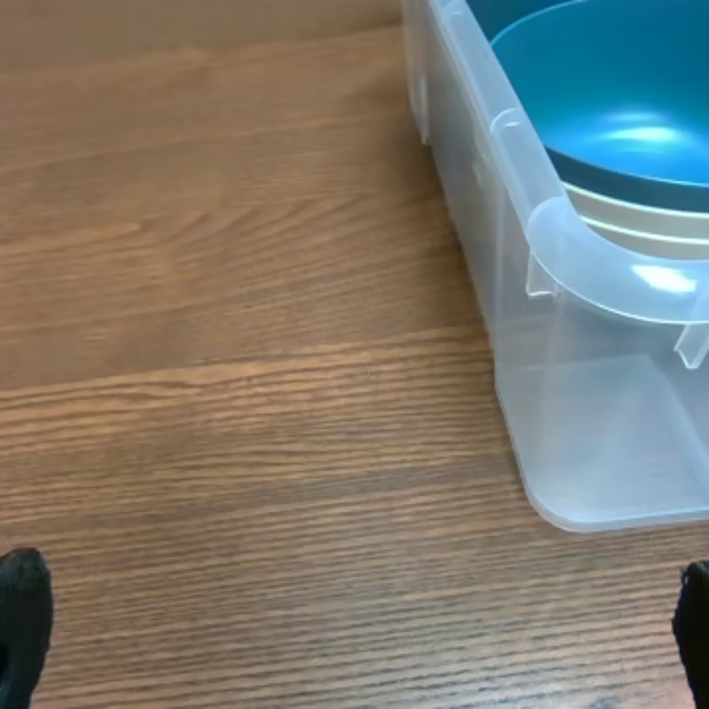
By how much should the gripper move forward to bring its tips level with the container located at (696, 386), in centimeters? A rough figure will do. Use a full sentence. Only counting the approach direction, the container located at (696, 386) is forward of the fingertip plane by 8 centimeters.
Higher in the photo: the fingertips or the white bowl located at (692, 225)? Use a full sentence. The white bowl located at (692, 225) is higher in the photo.
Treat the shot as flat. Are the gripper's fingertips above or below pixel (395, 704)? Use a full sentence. In the shot, the gripper's fingertips are above pixel (395, 704).
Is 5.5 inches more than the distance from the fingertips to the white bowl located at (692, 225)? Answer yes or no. No.
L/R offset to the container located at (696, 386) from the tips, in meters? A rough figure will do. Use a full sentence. The side-to-side move that centers the gripper on the container located at (696, 386) is 0.09 meters to the right.
